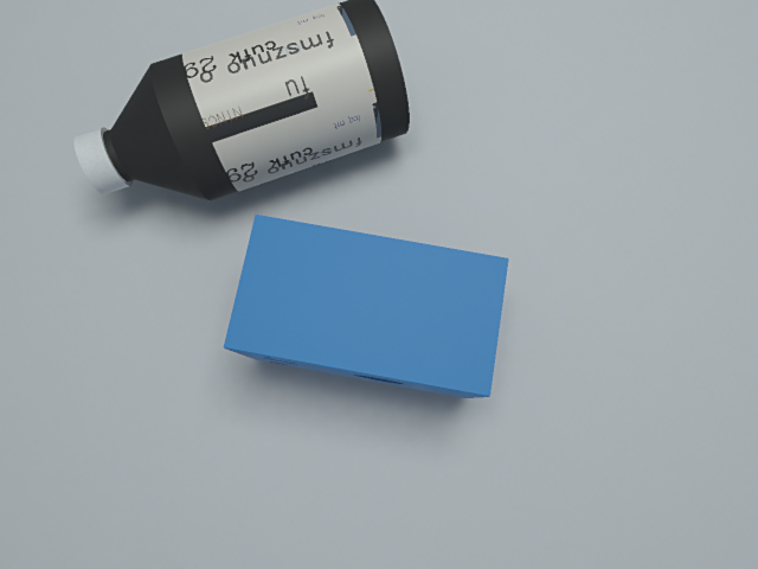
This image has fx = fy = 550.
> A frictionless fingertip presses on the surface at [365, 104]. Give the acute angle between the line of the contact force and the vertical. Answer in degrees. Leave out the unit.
54
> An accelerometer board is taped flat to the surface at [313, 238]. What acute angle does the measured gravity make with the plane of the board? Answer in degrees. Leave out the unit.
90
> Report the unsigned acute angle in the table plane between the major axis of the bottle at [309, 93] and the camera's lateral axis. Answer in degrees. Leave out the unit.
21
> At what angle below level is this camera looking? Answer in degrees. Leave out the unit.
78
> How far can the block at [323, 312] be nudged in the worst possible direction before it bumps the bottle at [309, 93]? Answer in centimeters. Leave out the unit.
2.9
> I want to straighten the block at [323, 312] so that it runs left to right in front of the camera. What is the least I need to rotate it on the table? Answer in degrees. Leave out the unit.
10
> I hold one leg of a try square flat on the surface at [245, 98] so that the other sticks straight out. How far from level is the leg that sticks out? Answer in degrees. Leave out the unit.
69
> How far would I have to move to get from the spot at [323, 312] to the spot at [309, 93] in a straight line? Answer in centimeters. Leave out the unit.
10.0
